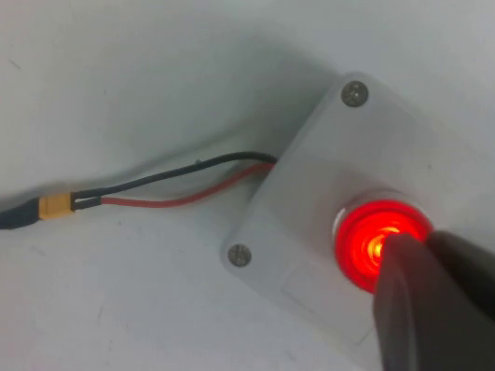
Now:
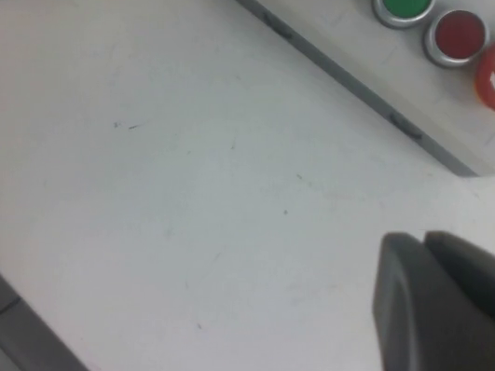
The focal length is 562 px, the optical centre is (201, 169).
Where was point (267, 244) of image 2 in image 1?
out of view
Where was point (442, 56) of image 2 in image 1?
out of view
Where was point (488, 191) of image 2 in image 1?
out of view
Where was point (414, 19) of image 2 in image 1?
out of view
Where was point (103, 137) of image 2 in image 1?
out of view
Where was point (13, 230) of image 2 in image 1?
out of view
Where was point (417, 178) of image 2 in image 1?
out of view
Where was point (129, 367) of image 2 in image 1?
out of view
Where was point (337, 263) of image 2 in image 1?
out of view
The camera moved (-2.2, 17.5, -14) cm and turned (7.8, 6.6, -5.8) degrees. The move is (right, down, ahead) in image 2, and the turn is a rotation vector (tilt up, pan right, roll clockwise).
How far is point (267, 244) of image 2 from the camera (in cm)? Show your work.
Match in image 1: out of view, so can't triangulate
Depth: about 36.3 cm
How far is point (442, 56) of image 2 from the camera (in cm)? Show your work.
Match in image 1: out of view, so can't triangulate
Depth: about 28.4 cm
